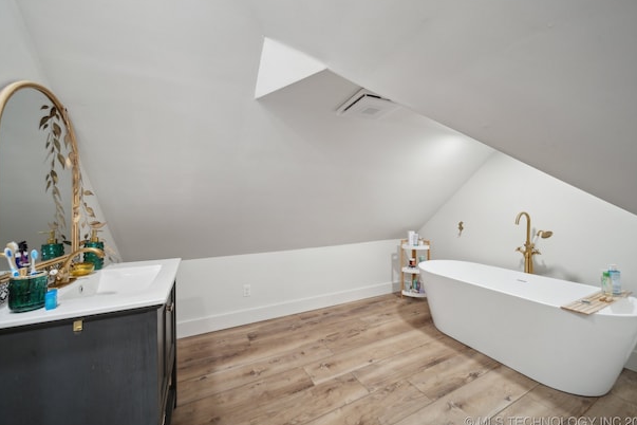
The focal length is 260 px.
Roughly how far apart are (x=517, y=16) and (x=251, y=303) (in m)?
2.91

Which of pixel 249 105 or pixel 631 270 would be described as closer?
pixel 249 105

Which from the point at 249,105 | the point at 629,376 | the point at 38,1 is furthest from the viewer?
the point at 629,376

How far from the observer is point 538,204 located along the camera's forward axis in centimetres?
257

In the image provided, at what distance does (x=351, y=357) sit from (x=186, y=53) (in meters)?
2.37

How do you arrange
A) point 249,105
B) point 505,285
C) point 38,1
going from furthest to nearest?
point 505,285 > point 249,105 > point 38,1

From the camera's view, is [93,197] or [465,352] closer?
[93,197]

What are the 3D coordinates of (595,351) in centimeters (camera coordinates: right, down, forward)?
(175, 88, 164)

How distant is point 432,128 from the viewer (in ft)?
7.15

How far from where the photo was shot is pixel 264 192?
2.18 metres

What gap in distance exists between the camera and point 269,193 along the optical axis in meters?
2.21

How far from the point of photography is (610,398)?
5.64 feet

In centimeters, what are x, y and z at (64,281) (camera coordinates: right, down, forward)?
(-120, 33, 122)

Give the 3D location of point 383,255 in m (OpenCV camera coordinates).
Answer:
(0.93, 0.60, 3.65)

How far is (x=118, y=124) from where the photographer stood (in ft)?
4.73

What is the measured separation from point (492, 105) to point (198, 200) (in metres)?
1.95

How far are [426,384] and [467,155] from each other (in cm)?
223

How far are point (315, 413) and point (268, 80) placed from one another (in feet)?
6.61

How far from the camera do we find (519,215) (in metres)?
2.59

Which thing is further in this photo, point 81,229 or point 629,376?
point 629,376

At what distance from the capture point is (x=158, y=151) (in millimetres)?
1612

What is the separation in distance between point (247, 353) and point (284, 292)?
0.83 metres

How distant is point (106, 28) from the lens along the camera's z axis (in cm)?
112
